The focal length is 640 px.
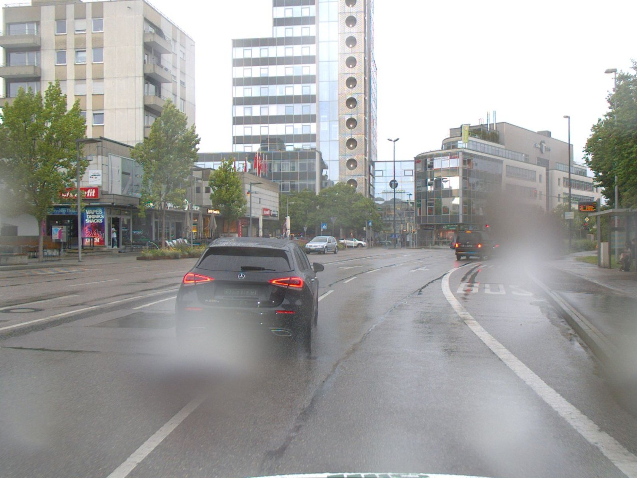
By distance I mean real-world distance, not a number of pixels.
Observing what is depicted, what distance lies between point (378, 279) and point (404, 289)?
4.43 m

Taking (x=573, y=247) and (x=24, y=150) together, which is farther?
(x=573, y=247)

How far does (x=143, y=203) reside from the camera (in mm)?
47596

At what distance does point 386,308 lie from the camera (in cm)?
1392

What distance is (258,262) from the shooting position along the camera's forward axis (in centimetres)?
758

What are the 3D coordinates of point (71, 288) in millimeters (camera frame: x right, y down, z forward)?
(-6608, 1267, 17502)

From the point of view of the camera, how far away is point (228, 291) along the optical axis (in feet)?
24.6

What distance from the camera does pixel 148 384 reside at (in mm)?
6949

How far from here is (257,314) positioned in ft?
24.1

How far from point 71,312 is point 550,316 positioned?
9273 mm

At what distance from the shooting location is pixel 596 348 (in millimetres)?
8817

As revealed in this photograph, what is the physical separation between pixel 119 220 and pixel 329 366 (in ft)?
150

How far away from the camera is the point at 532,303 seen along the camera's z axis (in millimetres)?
15895

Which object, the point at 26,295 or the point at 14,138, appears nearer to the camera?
the point at 26,295

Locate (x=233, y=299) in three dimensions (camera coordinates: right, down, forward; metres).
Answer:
(-0.99, 0.67, 7.51)

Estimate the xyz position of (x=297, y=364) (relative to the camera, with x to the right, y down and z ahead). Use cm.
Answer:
(-24, 138, 744)

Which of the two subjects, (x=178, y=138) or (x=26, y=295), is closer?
(x=26, y=295)

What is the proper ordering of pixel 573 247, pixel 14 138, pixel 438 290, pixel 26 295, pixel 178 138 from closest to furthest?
pixel 26 295 → pixel 438 290 → pixel 14 138 → pixel 178 138 → pixel 573 247

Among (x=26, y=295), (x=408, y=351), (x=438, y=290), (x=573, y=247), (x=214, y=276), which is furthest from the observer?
(x=573, y=247)

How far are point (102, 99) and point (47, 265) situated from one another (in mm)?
40906

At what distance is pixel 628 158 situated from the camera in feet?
62.1

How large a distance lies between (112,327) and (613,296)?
12.8 meters

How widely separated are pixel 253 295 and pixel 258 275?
0.24m
